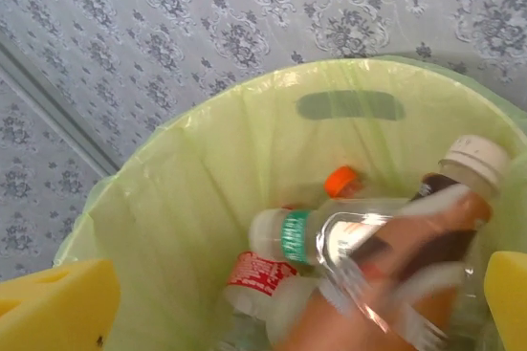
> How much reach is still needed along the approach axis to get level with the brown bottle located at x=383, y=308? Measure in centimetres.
5.3 centimetres
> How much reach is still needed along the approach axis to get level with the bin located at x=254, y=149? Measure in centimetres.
21.1 centimetres
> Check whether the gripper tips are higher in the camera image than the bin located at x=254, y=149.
No
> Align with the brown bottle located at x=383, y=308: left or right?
Right
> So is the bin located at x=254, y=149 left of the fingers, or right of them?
Left
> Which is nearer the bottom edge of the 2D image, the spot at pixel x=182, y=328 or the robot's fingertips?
The spot at pixel x=182, y=328
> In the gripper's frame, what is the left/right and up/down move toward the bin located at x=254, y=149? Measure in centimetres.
Left 3.7 centimetres, down 7.7 centimetres
